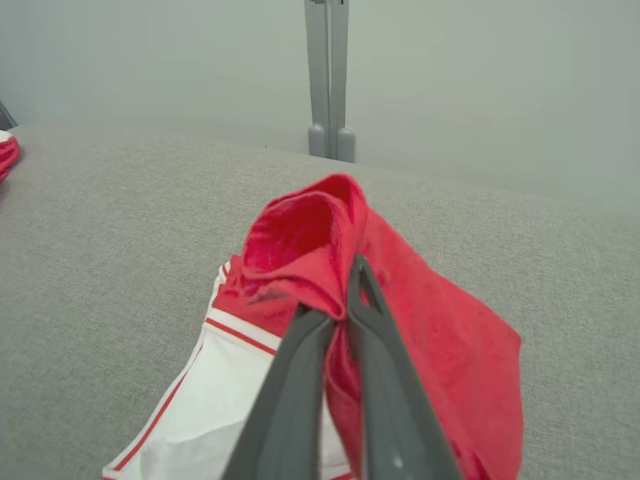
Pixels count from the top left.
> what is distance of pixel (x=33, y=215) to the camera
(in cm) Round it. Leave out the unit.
36
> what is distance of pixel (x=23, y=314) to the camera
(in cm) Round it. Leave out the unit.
28
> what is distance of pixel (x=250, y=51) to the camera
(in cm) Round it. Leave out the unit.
64
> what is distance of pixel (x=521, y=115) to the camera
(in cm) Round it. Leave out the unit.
58
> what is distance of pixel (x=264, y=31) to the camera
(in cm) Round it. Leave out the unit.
61
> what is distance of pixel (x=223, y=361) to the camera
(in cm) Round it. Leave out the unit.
23
